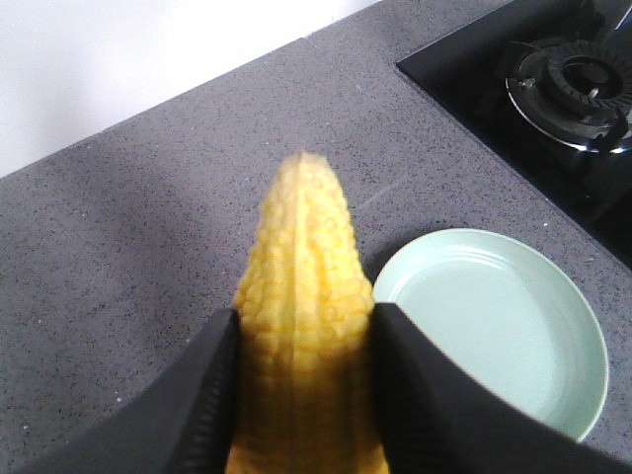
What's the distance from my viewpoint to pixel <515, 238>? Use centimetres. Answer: 48.7 cm
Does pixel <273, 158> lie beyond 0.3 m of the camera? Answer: Yes
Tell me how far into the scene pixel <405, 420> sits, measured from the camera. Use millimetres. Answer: 86 mm
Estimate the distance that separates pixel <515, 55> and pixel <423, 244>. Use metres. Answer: 0.266 m
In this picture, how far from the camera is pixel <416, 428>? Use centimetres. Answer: 7.9 cm
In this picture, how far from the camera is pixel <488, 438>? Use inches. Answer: 2.5 in
